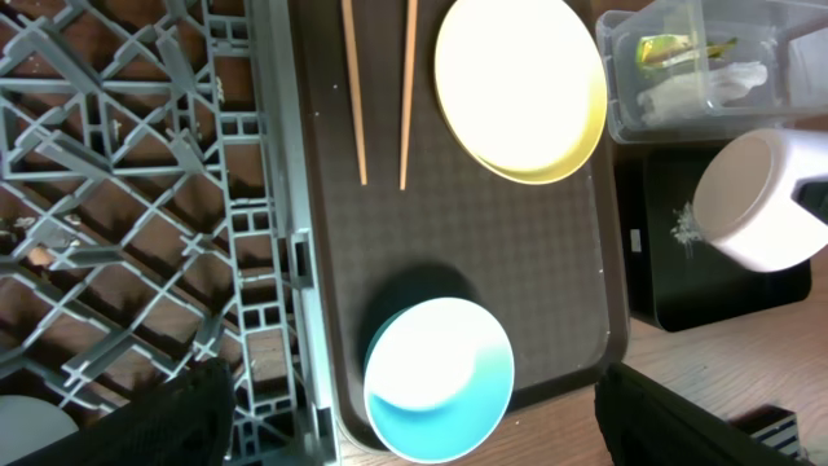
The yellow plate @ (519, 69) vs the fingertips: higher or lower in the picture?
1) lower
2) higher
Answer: 2
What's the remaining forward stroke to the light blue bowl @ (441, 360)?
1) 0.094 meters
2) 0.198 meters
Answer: 2
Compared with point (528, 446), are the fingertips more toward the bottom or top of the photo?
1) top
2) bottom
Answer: 1
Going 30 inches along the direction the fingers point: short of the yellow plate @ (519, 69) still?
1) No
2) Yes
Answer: 1
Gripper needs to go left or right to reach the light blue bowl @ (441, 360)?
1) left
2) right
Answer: 2
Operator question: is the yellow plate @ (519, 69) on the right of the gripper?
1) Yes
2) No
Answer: 1
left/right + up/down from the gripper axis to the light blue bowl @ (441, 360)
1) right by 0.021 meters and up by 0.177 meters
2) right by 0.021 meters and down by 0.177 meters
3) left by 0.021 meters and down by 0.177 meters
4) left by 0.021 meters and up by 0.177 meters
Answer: 2
